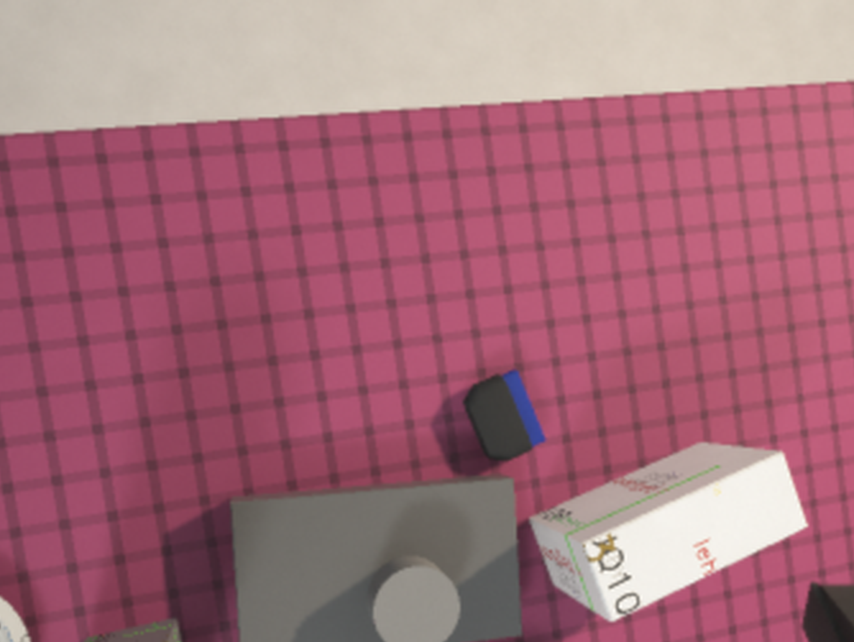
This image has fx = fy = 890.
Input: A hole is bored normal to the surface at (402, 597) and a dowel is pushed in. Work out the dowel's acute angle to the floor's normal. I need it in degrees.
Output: about 0 degrees
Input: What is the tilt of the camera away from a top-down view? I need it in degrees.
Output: about 11 degrees
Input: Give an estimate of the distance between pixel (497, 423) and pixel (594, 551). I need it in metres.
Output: about 0.069 meters
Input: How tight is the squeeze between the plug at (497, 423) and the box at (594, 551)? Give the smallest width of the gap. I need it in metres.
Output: about 0.026 meters
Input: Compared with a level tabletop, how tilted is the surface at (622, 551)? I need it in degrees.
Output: about 0 degrees
